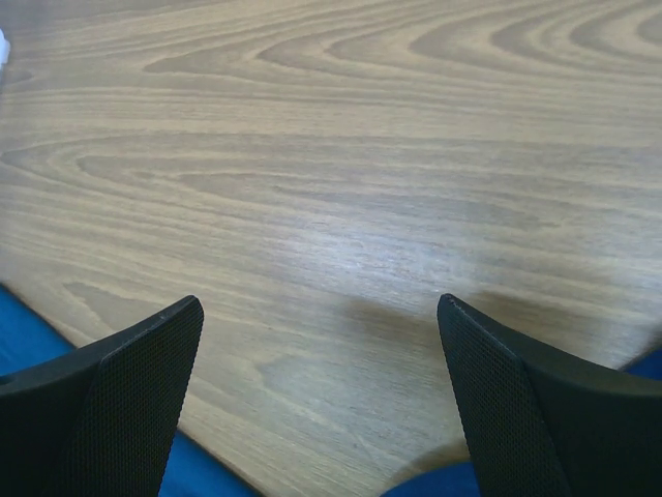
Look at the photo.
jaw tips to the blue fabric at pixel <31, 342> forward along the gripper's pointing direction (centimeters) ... 7
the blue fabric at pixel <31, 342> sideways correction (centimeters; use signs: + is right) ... -23
